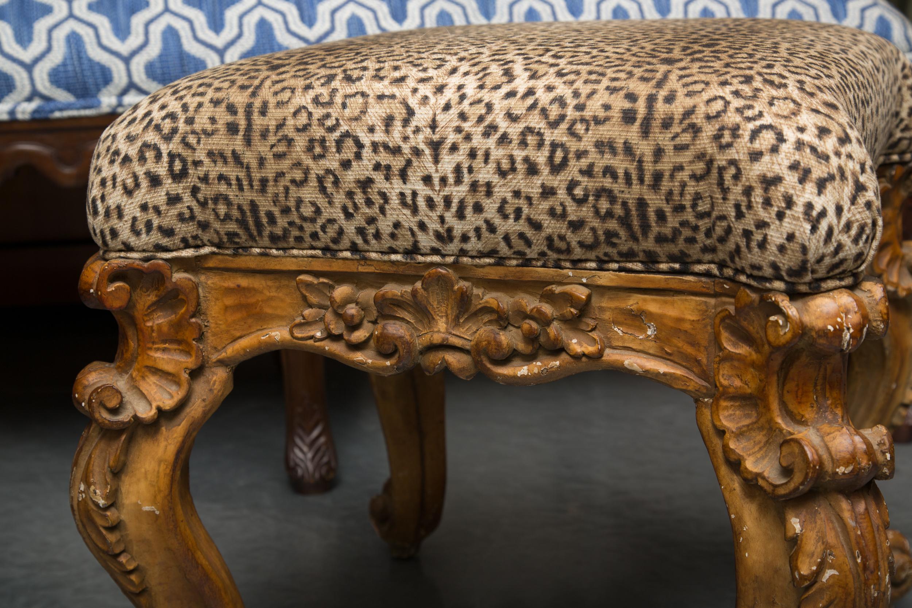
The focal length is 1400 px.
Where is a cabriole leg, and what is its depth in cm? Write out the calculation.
Location: (410, 457)
Edge pixels: (407, 556), (416, 368)
Apparent span = √((416 − 407)² + (556 − 368)²) = 188 px
Actual span ≈ 18.3 cm
Depth = focal length × actual span ÷ apparent span = 1400 × 18.3 ÷ 188 = 136.3 cm
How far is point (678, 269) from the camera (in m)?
0.883
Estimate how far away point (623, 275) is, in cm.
89.5
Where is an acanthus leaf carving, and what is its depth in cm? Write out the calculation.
Location: (448, 321)
Edge pixels: (292, 324), (601, 337)
Apparent span = √((601 − 292)² + (337 − 324)²) = 309 px
Actual span ≈ 20.7 cm
Depth = focal length × actual span ÷ apparent span = 1400 × 20.7 ÷ 309 = 93.8 cm
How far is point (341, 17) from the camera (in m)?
1.493
